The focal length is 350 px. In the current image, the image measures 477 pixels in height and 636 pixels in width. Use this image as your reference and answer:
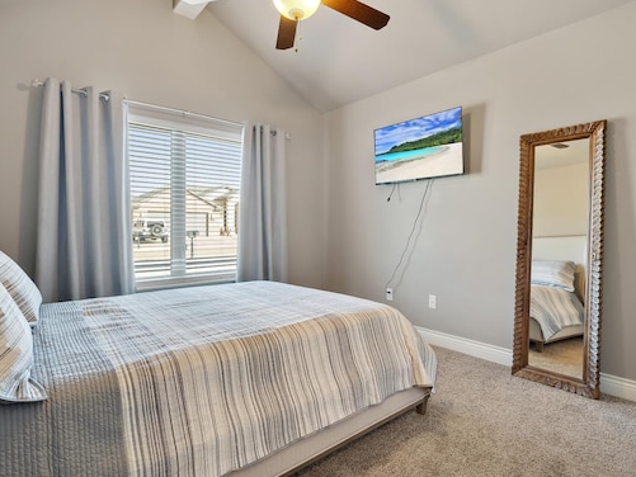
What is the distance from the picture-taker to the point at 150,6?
3.04 meters

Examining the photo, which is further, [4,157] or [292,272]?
[292,272]

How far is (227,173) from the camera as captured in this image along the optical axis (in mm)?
3552

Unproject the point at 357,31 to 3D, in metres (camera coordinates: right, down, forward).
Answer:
(0.35, -1.77, 2.97)

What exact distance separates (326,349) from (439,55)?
2.61m

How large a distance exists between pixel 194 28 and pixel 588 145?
3.36 m

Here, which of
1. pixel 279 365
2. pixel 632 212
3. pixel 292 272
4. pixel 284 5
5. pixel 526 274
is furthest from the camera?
pixel 292 272

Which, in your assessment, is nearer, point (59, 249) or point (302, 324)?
point (302, 324)

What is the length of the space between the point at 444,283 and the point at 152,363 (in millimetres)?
2518

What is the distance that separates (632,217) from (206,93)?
3.49 m

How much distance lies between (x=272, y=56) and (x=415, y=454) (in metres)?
3.59

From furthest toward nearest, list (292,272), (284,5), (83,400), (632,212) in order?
1. (292,272)
2. (632,212)
3. (284,5)
4. (83,400)

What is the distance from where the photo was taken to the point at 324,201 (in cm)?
423

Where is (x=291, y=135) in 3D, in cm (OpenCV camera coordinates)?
(-28, -115, 393)

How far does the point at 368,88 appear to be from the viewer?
3.55 m

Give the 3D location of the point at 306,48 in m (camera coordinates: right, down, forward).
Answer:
(-0.10, -1.81, 3.36)

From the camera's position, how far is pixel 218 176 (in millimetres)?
3504

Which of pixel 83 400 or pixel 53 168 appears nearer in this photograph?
pixel 83 400

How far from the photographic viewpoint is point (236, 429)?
1.25 metres

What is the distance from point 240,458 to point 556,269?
2328 millimetres

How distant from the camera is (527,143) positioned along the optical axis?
2460 millimetres

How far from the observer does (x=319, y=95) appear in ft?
12.9

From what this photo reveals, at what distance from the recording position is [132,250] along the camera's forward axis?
114 inches
